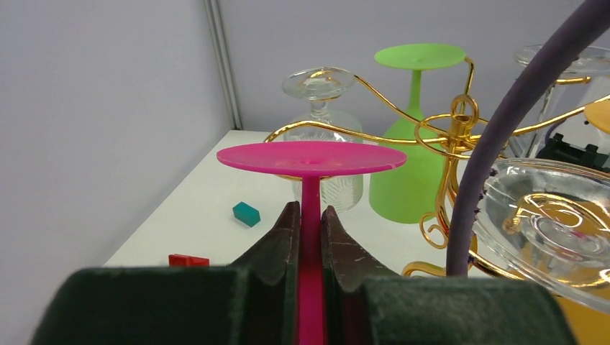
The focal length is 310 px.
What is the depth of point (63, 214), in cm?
48.0
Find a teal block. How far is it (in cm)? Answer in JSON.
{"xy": [246, 213], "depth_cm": 60.0}
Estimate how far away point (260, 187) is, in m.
0.70
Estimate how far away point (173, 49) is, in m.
0.69
